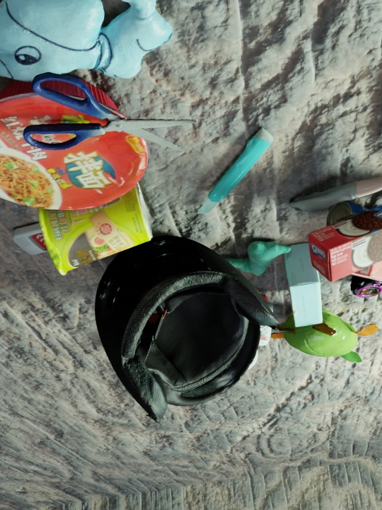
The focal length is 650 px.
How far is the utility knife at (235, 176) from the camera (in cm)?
84.4
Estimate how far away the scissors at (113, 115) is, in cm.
63.2
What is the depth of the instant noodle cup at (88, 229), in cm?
82.4
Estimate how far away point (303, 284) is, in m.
1.069
